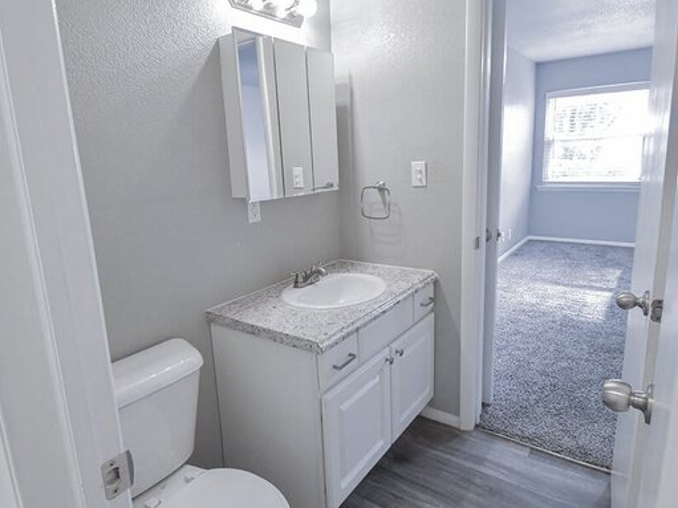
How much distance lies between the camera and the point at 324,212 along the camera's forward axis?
2.25 m

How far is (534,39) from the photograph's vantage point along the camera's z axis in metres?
4.38

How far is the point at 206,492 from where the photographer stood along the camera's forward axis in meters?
1.31

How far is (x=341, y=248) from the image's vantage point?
7.86 feet

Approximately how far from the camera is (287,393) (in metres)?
1.52

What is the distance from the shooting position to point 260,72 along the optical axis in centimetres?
169

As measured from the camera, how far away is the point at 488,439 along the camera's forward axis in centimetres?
207

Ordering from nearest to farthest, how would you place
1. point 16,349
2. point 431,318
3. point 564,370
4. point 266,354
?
point 16,349 → point 266,354 → point 431,318 → point 564,370

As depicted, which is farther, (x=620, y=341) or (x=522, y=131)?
(x=522, y=131)

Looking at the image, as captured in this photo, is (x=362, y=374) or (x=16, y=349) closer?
(x=16, y=349)

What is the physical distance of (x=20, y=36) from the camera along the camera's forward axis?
470 mm

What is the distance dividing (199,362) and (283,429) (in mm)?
393

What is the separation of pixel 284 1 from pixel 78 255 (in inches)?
66.7

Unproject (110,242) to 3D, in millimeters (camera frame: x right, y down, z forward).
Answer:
(-713, -38, 1400)

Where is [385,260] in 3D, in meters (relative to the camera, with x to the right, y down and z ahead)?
(0.25, 0.03, 2.25)

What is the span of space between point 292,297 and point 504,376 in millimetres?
1542

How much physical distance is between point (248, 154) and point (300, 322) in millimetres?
681

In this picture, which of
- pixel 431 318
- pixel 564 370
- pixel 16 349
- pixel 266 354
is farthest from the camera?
pixel 564 370

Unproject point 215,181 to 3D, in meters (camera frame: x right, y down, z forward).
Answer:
(-0.47, -0.28, 1.69)

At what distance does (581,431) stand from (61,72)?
2.42 meters

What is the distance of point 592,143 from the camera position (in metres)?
5.51

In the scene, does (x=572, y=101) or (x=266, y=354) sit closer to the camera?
(x=266, y=354)

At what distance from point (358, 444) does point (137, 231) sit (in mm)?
1109
